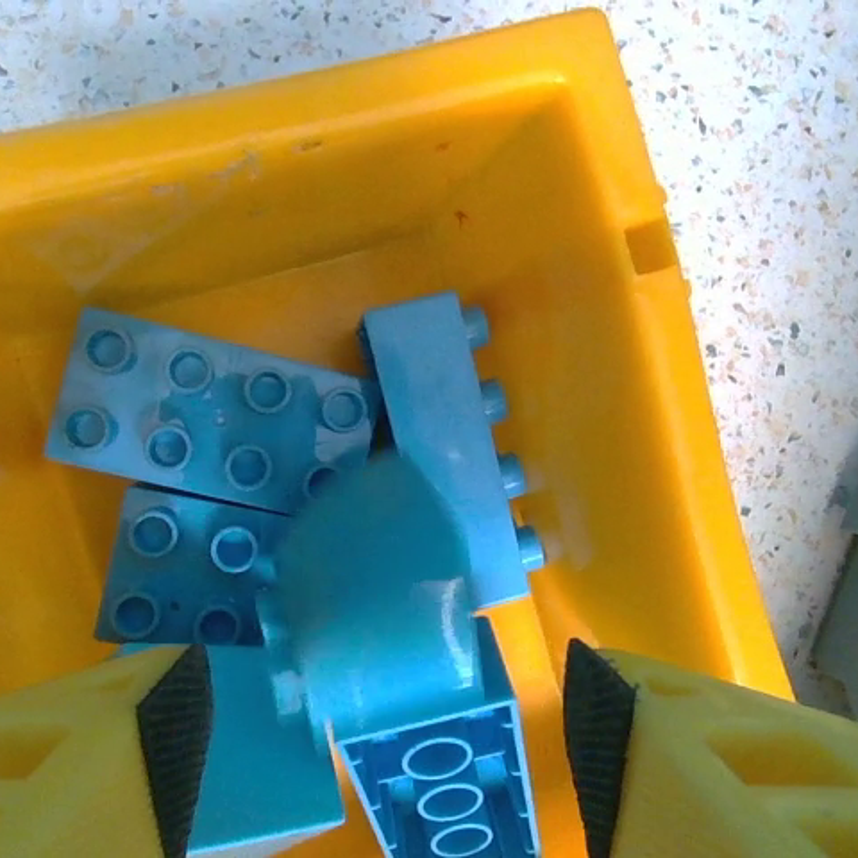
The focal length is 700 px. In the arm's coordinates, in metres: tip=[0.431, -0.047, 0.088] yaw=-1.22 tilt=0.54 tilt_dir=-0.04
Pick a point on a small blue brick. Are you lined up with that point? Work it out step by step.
Small blue brick: at (442, 785)
Spot straight below the gripper: (364, 648)
Gap right in the picture ≈ 0.017 m
Gap up in the picture ≈ -0.030 m
Picture right, in the arm's axes = (cos(yaw), sin(yaw)) = (cos(-1.22), sin(-1.22)) = (0.344, -0.939)
Picture up, in the arm's axes = (-sin(yaw), cos(yaw)) = (0.939, 0.344)
Move = gap right × picture right + gap up × picture up = 0.017 × (0.344, -0.939) + (-0.030) × (0.939, 0.344) = (-0.022, -0.026) m
New position = tip + move = (0.431, -0.047) + (-0.022, -0.026) = (0.409, -0.073) m
Length of the move = √((-0.022)² + (-0.026)²) = 0.034 m
Lined up (within 0.02 m)? 0.034 ≥ 0.02, so no
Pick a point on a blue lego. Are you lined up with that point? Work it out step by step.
Blue lego: at (165, 406)
Spot straight below the gripper: (364, 648)
Gap right in the picture ≈ -0.032 m
Gap up in the picture ≈ 0.040 m
Picture right, in the arm's axes = (cos(yaw), sin(yaw)) = (cos(-1.22), sin(-1.22)) = (0.344, -0.939)
Picture up, in the arm's axes = (-sin(yaw), cos(yaw)) = (0.939, 0.344)
Move = gap right × picture right + gap up × picture up = -0.032 × (0.344, -0.939) + 0.040 × (0.939, 0.344) = (0.027, 0.044) m
New position = tip + move = (0.431, -0.047) + (0.027, 0.044) = (0.458, -0.003) m
Length of the move = √(0.027² + 0.044²) = 0.052 m
Lined up (within 0.02 m)? 0.052 ≥ 0.02, so no
